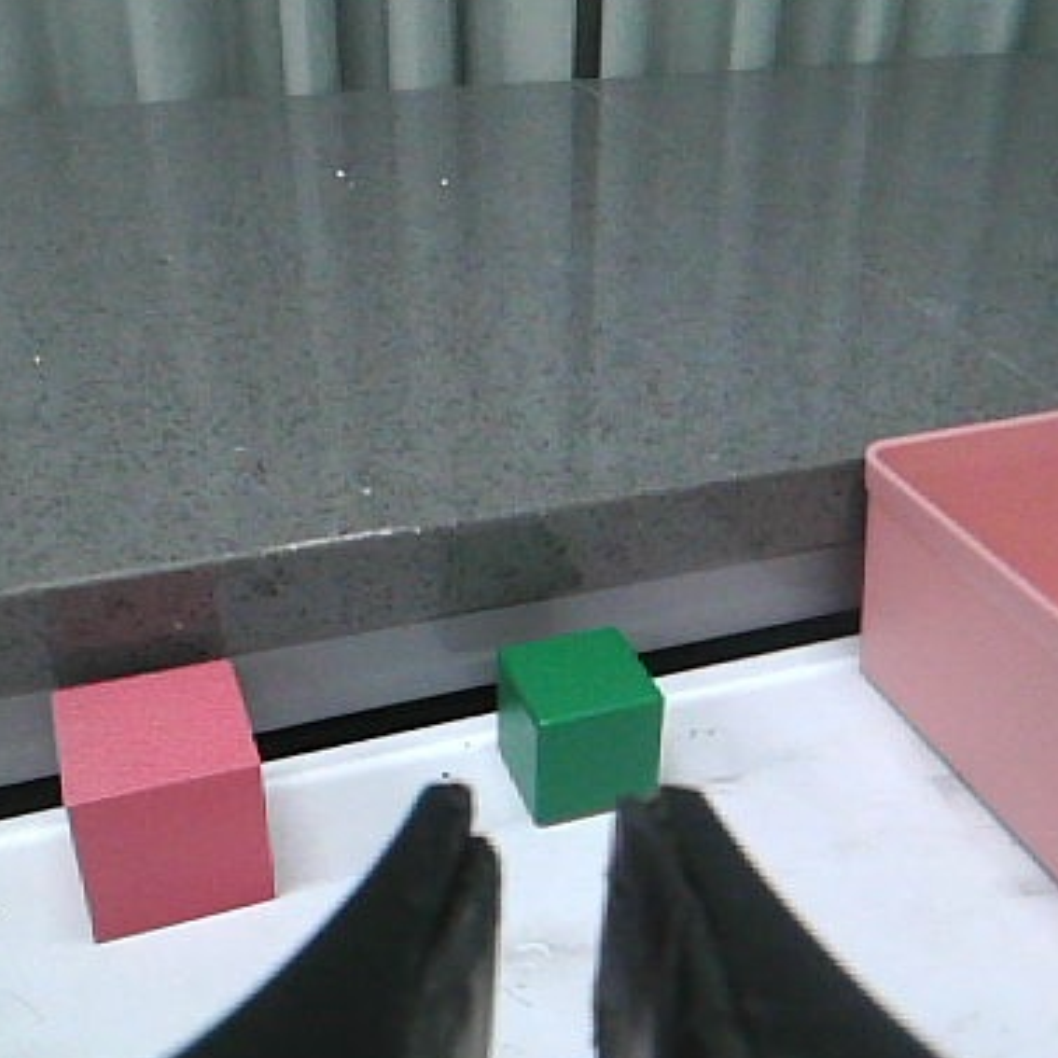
The pink cube located at (163, 796): how long?
(1) 4.4 centimetres
(2) 2.4 centimetres
(3) 8.3 centimetres
(4) 15.6 centimetres
Answer: 3
How wide does the pink cube located at (163, 796) measure?
(1) 12.1 centimetres
(2) 5.7 centimetres
Answer: 2
I'd like the distance from the camera to the pink cube located at (163, 796).
(1) 42.8 centimetres
(2) 24.3 centimetres
(3) 75.3 centimetres
Answer: 1
Camera distance of the green cube located at (580, 706)?
(1) 77.2 centimetres
(2) 123.4 centimetres
(3) 48.3 centimetres
(4) 30.2 centimetres
Answer: 3
